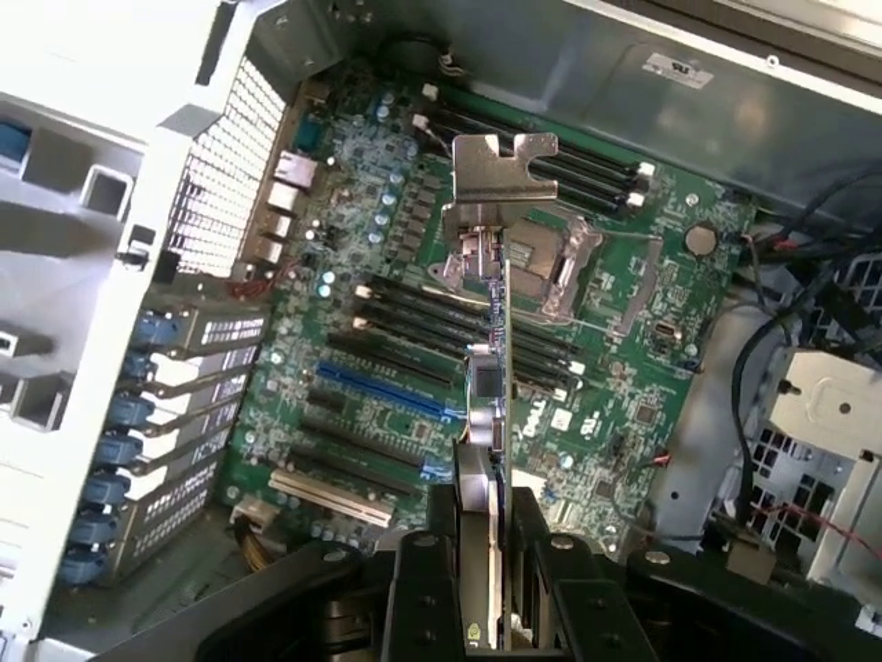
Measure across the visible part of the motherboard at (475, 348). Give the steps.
Actual span ≈ 28.8 cm
Opposite edges: (276, 278), (677, 420)
Span in the image = √((677 − 276)² + (420 − 278)²) = 425 px
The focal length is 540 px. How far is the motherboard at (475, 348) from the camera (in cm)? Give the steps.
Depth = focal length × actual span / span in the image = 540 × 28.8 / 425 = 36.6 cm
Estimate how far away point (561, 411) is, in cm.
36.8
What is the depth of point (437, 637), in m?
0.074
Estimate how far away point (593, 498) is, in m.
0.371
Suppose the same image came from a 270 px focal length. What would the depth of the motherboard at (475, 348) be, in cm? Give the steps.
Depth = focal length × actual span / span in the image = 270 × 28.8 / 425 = 18.3 cm
